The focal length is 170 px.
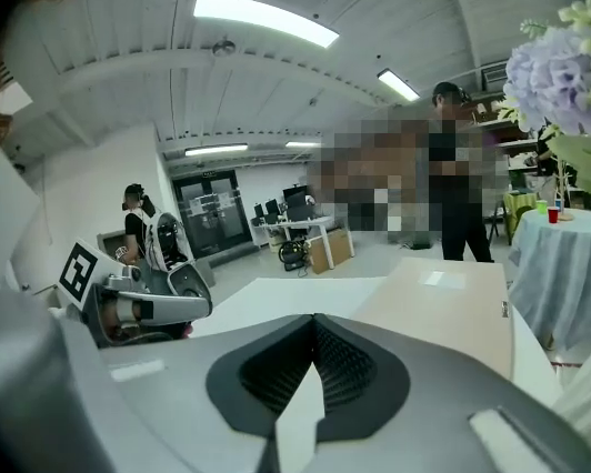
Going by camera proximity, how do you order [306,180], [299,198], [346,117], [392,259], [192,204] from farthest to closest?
[306,180] > [192,204] > [346,117] > [299,198] > [392,259]

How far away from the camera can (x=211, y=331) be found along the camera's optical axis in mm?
430

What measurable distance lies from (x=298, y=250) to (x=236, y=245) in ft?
9.92

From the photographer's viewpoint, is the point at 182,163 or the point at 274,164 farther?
the point at 274,164

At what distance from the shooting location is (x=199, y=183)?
4597 millimetres

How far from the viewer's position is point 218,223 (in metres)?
4.91

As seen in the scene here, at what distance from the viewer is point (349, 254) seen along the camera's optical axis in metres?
2.65

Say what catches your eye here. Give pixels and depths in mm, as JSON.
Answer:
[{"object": "folder", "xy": [449, 288], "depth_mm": 304}]

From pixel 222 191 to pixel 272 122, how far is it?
2655 millimetres

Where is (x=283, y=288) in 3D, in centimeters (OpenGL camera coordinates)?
(-4.5, -18.9, -60.4)

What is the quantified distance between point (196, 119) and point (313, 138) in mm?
3004

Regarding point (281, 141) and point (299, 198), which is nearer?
point (299, 198)

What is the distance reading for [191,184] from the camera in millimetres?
4500

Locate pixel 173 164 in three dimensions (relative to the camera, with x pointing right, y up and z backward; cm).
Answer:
(-296.4, 169.5, -348.6)

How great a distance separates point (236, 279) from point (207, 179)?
10.842ft

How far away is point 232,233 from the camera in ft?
16.73

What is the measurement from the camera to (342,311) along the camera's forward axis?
1.253ft

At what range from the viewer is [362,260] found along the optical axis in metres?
2.48
